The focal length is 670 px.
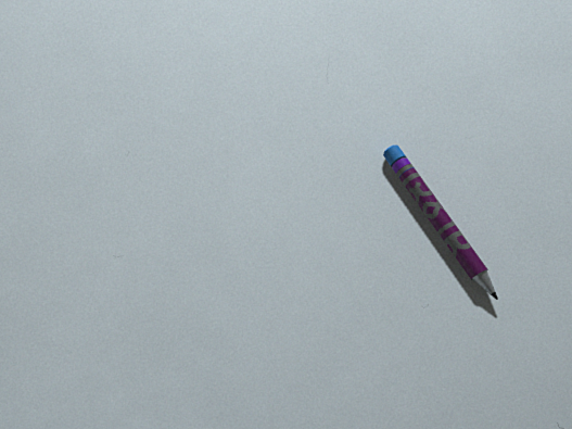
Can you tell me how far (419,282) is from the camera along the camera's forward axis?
1.113 ft

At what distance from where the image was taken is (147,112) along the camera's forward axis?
37.3 cm

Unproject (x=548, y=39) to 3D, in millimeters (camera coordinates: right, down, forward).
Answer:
(153, -102, 413)

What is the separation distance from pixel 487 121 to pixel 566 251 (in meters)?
0.082

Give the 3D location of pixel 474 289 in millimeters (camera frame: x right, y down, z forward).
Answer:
(92, 37, 340)

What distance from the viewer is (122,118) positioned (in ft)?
1.215

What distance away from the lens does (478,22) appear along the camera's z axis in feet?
1.363

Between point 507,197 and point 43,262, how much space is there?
241 millimetres

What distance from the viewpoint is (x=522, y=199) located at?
364 mm

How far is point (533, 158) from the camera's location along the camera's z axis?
37.6 centimetres

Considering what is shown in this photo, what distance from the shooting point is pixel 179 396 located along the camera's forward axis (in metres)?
0.306

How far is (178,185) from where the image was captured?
354 millimetres
